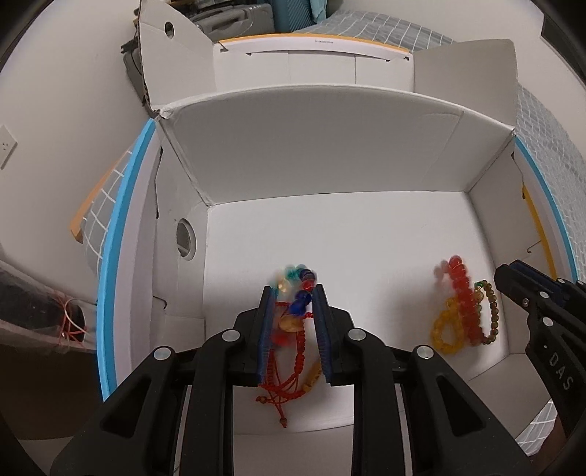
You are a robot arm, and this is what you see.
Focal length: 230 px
the spot at column 187, row 206 distance from viewpoint = 17.5 cm.
camera-to-open white cardboard box seen at column 330, row 238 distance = 20.6 cm.
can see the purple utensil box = N.
depth of the spot at column 400, row 74 = 28.0 cm.
